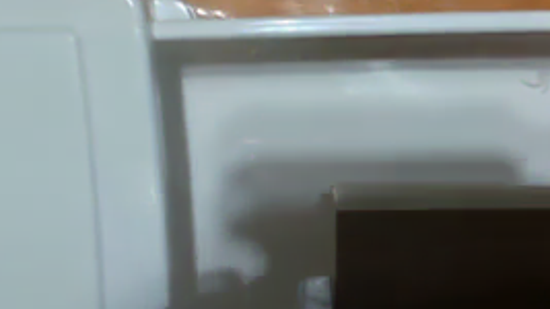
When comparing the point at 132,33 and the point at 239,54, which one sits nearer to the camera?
the point at 132,33

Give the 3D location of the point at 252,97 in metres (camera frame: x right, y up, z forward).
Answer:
(-0.007, 0.019, 0.306)

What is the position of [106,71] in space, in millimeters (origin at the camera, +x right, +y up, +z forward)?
(-38, 19, 210)

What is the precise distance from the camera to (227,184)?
30.9 cm

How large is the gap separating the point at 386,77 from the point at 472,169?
43 millimetres

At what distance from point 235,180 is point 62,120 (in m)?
0.105

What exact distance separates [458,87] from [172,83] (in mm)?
95

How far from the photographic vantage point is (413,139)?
0.309 metres

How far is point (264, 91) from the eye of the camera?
1.004 ft

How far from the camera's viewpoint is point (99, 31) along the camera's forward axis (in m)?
0.209

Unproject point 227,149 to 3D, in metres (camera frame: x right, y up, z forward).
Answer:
(-0.016, 0.002, 0.308)

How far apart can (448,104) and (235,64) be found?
7.2 centimetres

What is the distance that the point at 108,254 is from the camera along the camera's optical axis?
0.705 ft

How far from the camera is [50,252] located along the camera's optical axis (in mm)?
215

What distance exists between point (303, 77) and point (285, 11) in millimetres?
106

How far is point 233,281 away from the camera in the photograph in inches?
12.32

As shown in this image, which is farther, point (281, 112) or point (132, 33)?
point (281, 112)

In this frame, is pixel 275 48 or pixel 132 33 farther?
pixel 275 48

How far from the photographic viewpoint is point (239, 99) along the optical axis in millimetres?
306

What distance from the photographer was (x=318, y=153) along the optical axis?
30.9 cm

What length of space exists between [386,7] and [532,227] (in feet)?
0.786
